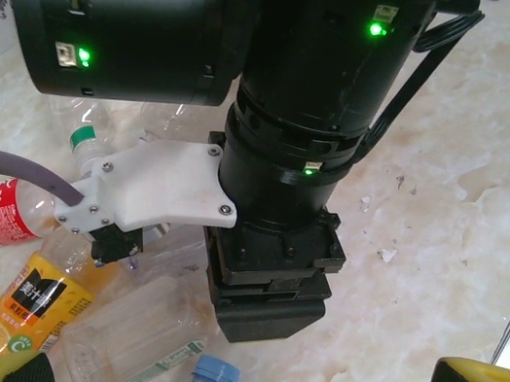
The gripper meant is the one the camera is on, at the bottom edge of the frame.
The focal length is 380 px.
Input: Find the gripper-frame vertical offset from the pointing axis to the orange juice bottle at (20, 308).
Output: down by 104 mm
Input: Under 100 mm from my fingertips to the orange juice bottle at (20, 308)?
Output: no
